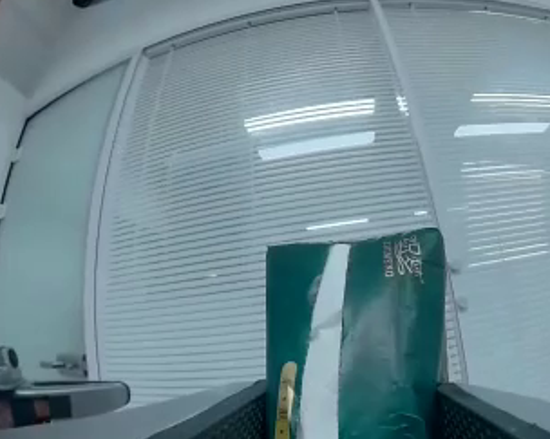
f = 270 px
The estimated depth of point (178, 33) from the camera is 114.4cm.
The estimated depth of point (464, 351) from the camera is 50.5cm.
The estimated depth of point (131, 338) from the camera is 78.2cm.
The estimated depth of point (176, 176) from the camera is 91.5cm.
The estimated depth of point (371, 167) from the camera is 73.3cm.
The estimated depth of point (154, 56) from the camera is 119.7cm.
